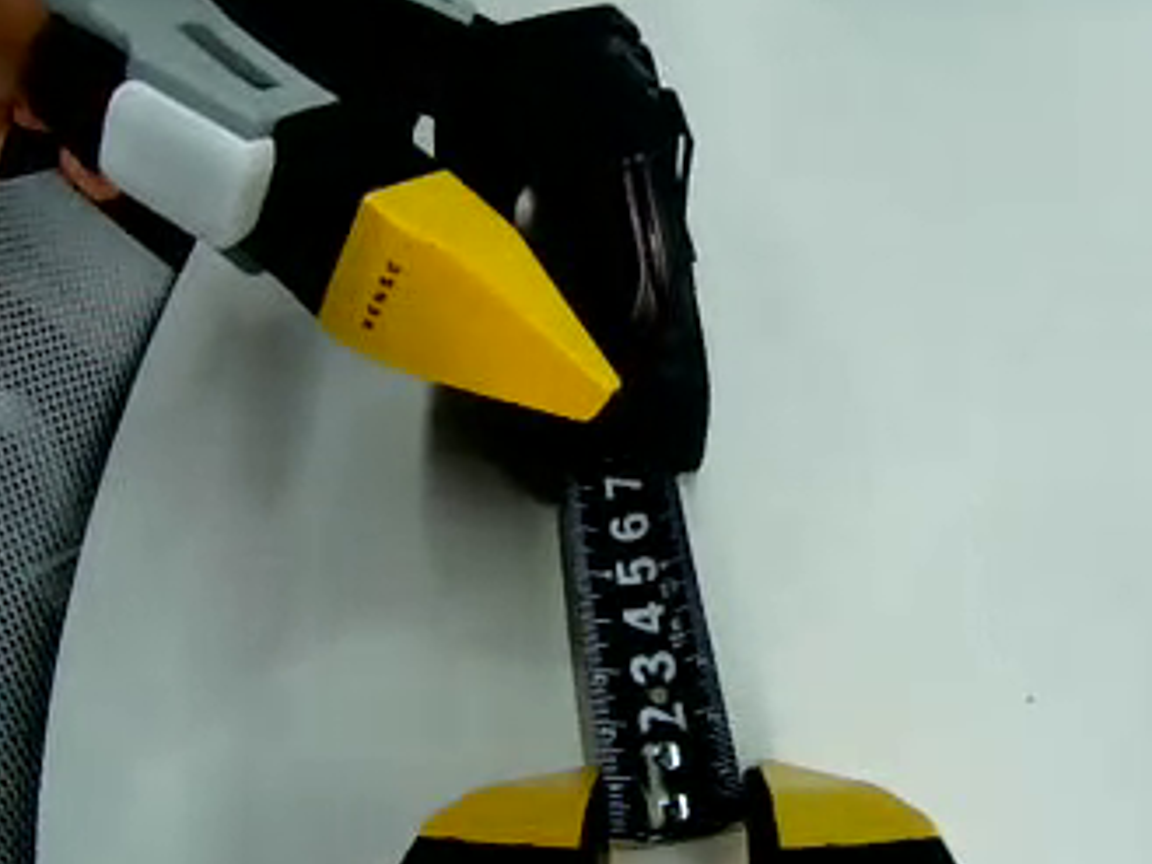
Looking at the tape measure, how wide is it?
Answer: Roughly 0.9 in
